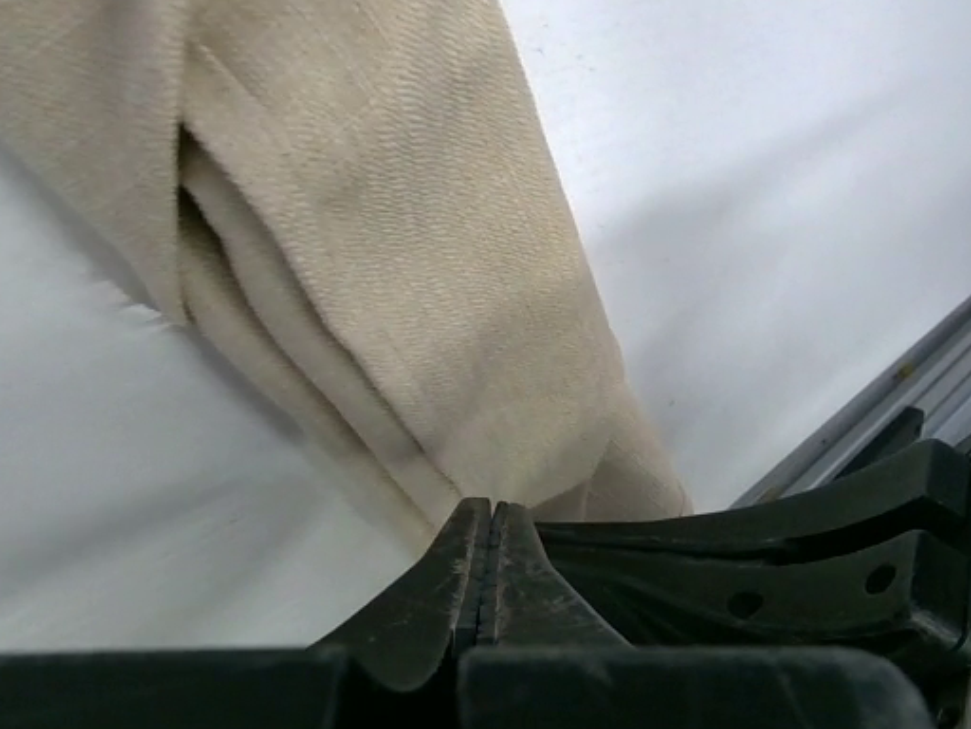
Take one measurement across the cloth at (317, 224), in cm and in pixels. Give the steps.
Real size ≈ 8.7 cm
Edges: (202, 334), (509, 42)
Apparent size = √((509 − 202)² + (334 − 42)²) = 424 px
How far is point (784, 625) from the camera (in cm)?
15.4
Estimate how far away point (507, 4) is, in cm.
17.3
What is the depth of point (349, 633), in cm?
8.2
